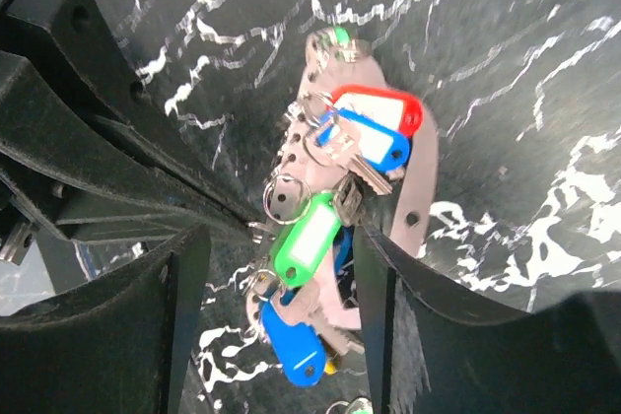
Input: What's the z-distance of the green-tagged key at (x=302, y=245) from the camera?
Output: 20.0 centimetres
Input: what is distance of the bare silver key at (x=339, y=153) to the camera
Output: 20.5 centimetres
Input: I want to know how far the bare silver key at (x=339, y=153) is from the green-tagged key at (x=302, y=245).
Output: 4.7 centimetres
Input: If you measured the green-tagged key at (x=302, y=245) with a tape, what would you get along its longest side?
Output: 4.6 centimetres
